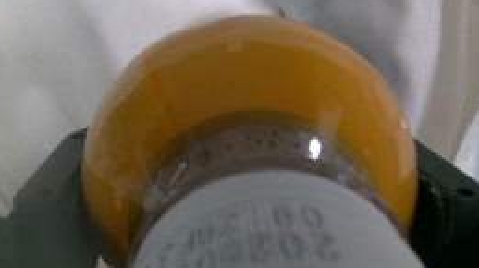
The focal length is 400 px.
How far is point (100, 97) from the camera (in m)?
0.19
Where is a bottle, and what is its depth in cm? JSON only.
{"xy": [250, 174], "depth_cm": 5.9}
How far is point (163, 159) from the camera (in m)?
0.07
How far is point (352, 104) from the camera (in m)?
0.07
